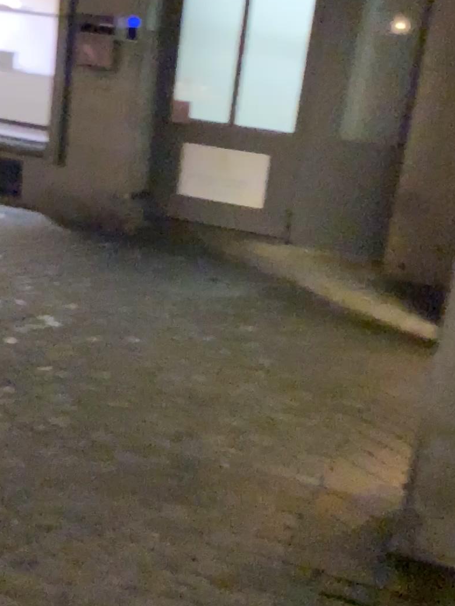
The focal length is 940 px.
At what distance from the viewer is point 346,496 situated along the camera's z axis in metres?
3.08

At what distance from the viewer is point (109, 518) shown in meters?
2.78

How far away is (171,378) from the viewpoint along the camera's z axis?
4084mm

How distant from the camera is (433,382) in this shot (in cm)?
262

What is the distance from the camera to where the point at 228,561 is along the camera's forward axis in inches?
102

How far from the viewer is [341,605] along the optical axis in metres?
2.44

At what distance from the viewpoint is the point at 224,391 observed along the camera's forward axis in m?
3.97

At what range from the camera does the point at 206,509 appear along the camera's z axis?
9.50 feet

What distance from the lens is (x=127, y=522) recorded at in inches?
109
